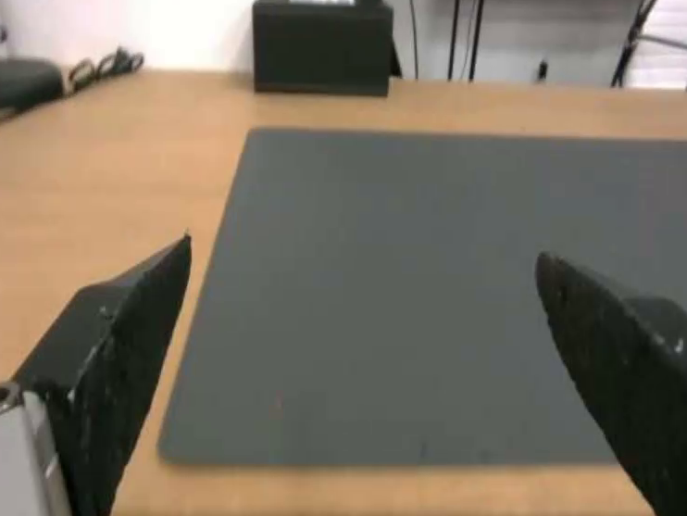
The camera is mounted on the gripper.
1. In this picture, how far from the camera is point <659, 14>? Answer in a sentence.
Point <659, 14> has a depth from the camera of 2.219 m.
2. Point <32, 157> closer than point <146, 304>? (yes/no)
No
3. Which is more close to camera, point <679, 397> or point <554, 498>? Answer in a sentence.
Of point <554, 498> and point <679, 397>, the one nearer the lens is point <679, 397>.
